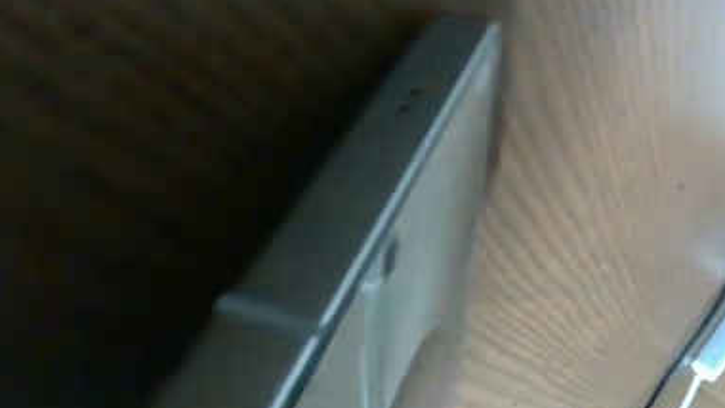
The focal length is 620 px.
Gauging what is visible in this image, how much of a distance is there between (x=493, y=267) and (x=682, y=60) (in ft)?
0.241

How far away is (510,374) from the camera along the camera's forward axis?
184mm

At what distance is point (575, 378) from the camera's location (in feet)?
0.825

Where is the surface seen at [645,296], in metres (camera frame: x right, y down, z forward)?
(0.127, 0.041, 0.264)

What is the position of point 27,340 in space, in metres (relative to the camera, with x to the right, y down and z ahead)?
(-0.033, 0.014, 0.065)

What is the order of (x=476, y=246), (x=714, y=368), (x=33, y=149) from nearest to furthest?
(x=33, y=149) < (x=476, y=246) < (x=714, y=368)

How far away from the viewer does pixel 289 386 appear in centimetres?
5.6

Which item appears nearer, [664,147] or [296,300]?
[296,300]

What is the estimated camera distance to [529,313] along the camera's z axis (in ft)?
0.546

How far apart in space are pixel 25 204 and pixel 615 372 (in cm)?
31.3

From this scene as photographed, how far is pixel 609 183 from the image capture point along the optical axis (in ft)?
0.517

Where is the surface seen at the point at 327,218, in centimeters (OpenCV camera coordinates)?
(-0.4, 0.2, 6.6)

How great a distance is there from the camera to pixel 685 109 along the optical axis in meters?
0.170

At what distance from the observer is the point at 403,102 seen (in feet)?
0.241

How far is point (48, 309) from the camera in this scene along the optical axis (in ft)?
0.211

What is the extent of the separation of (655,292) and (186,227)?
0.857ft

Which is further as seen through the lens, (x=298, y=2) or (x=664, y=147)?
(x=664, y=147)

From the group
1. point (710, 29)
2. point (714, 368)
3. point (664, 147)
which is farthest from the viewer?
point (714, 368)

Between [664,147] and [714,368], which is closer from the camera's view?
[664,147]

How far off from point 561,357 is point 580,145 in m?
0.111

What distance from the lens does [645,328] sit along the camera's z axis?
30.7 centimetres

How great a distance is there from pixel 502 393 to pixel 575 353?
0.055 metres
